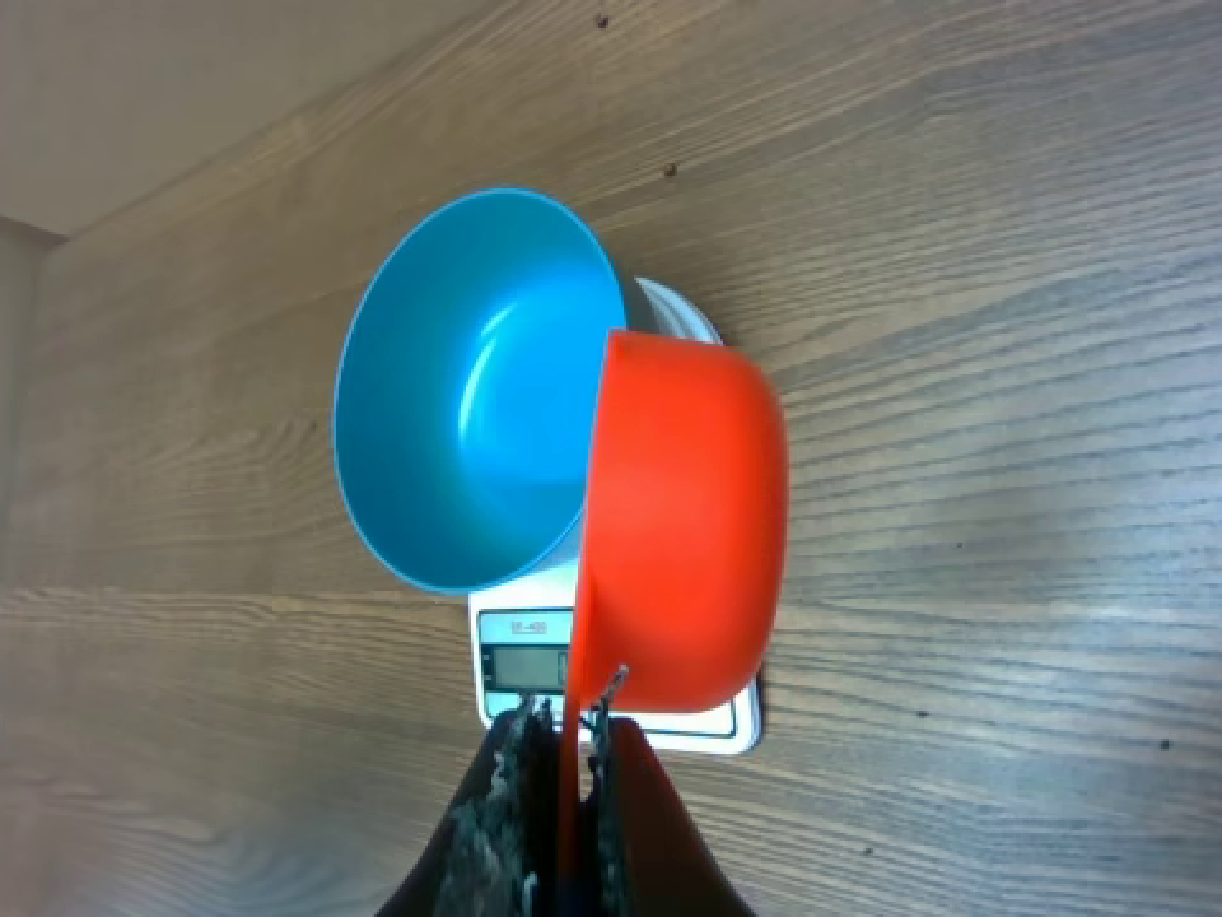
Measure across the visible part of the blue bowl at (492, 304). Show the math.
True size ~ 16.6 cm
Edge pixels: (425, 586), (519, 189)
Size in the image = sqrt((519 - 425)**2 + (586 - 189)**2) = 408 px
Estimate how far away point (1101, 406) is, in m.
0.292
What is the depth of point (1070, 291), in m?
0.303
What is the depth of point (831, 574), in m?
0.340
